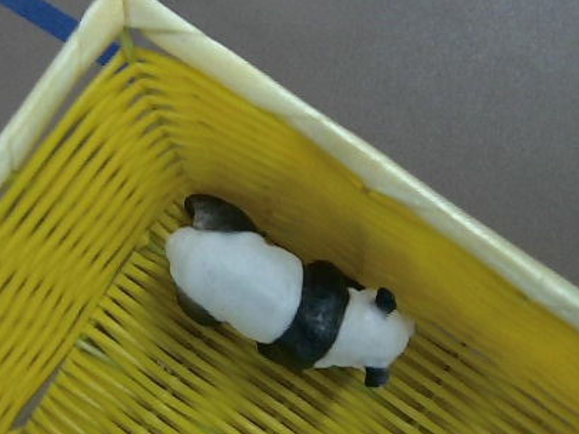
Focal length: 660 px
<question>From the camera's point of view, which is nearer: point column 3, row 183 or point column 29, row 57?</question>
<answer>point column 3, row 183</answer>
<question>From the camera's point of view, which is nearer: point column 478, row 377 or point column 523, row 334?</question>
<answer>point column 523, row 334</answer>
<question>how far is it point column 3, row 183 to point column 431, row 309
Report lengths in cm. A rough figure will do. Leave out the unit.</question>
<answer>14</answer>
<question>Depth of point column 285, row 381 from the viewer? Report lengths in cm. A rough figure will do. Leave out the unit.</question>
<answer>23</answer>
<question>Please give distance of point column 523, row 334 from point column 552, row 199. Report lengths in cm. A rough figure will do. Leave out the unit.</question>
<answer>7</answer>
<question>Estimate the camera's range to point column 431, row 309. Report lengths in cm. A rough figure will do. Leave out the unit.</question>
<answer>22</answer>
